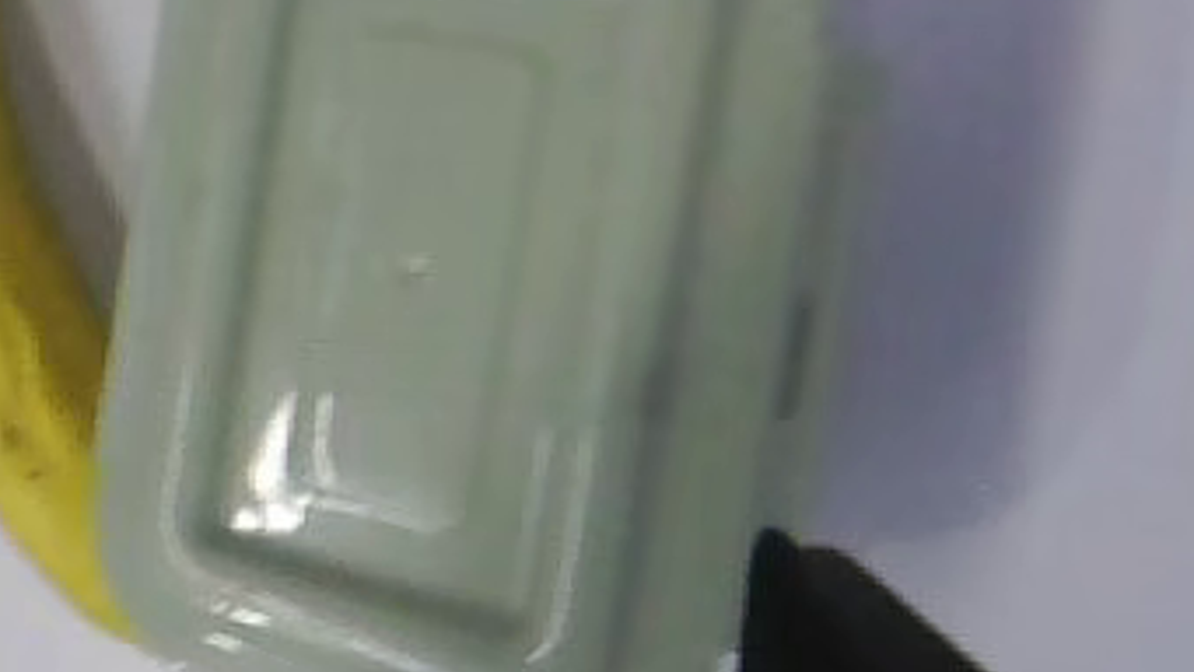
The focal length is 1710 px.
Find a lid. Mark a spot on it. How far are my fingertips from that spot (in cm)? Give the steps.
Where the fingertips would meet: at (344, 660), depth ≈ 12.1 cm
Lid: at (467, 285), depth ≈ 24.3 cm
Ahead = object depth − fingertip depth = 24.3 − 12.1 = 12.2 cm
Right of the fingertips ≈ 1.6 cm
Down from the fingertips ≈ -2.8 cm
Straight-line distance = √(ahead² + right² + down²) = √(12.2² + 1.6² + (-2.8)²) = 12.6 cm
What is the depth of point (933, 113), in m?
0.273
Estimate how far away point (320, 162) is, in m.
0.253
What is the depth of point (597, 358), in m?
0.235
